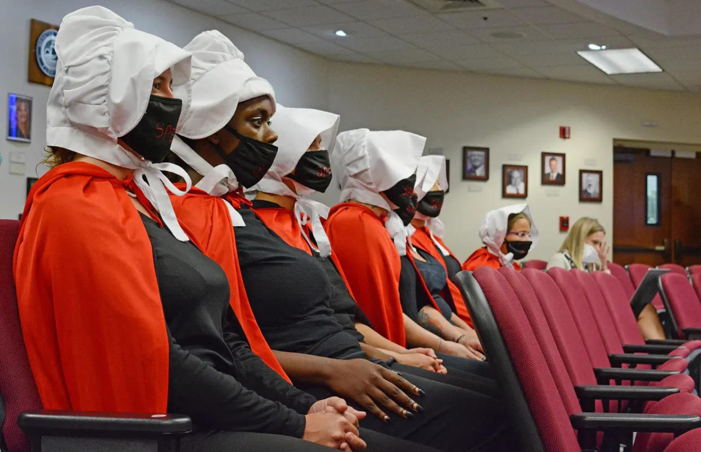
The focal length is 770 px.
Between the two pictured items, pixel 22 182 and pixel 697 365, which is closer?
pixel 697 365

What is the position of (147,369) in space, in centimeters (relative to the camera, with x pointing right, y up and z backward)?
(-40, -28, -149)

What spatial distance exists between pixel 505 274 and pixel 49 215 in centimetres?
127

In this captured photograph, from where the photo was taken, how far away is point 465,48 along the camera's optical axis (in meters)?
8.55

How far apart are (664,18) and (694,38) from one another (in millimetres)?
413

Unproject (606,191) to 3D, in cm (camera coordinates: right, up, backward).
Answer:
(350, 47, -1048)

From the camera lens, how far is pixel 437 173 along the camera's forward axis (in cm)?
462

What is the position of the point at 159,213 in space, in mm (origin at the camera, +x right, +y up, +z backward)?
(-450, 29, -1805)

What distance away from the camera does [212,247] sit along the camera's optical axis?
209 cm

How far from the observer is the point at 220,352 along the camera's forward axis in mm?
1791

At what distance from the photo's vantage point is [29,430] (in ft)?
4.31

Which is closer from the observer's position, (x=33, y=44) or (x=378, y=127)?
(x=33, y=44)

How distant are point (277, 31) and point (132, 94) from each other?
6.26 meters

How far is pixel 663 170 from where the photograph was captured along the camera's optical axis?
37.0 feet

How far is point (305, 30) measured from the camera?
25.4 ft

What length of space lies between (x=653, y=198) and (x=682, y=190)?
1.58ft

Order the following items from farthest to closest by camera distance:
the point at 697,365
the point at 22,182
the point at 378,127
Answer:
the point at 378,127 → the point at 22,182 → the point at 697,365

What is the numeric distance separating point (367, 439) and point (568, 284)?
4.47ft

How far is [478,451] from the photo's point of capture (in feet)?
7.39

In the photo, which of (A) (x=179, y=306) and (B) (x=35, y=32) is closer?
(A) (x=179, y=306)

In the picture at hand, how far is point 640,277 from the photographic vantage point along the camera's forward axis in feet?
23.6

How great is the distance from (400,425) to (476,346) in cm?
142

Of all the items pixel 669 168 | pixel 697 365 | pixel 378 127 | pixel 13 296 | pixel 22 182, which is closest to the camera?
pixel 13 296
